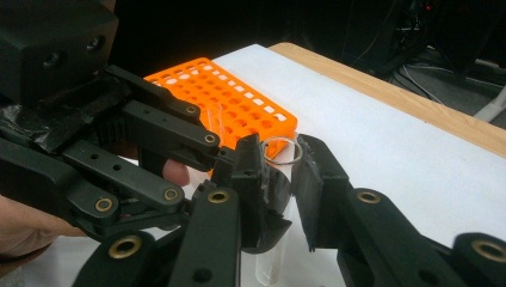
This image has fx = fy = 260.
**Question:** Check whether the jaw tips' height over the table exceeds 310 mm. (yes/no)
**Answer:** no

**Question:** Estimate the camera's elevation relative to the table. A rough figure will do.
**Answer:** approximately 248 mm

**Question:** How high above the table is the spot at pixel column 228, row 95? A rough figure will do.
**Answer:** approximately 42 mm

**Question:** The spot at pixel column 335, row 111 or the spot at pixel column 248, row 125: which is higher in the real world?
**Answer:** the spot at pixel column 248, row 125

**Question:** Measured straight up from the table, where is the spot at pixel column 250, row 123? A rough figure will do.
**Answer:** approximately 47 mm

